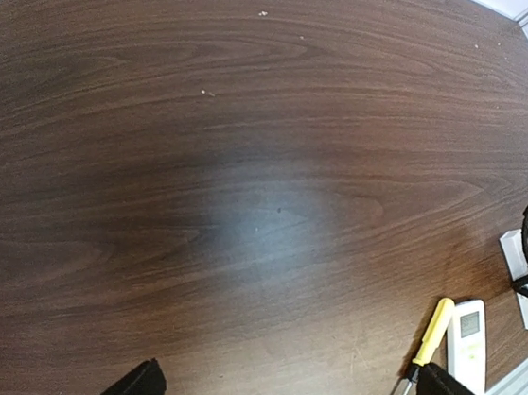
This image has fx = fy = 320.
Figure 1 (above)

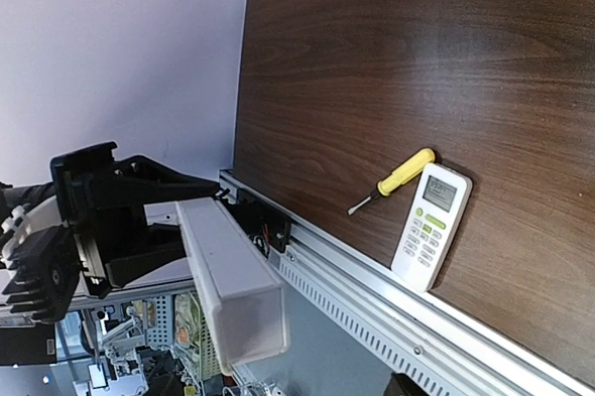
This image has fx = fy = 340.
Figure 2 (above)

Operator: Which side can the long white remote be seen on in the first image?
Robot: right
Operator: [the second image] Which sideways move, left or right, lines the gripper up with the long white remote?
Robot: right
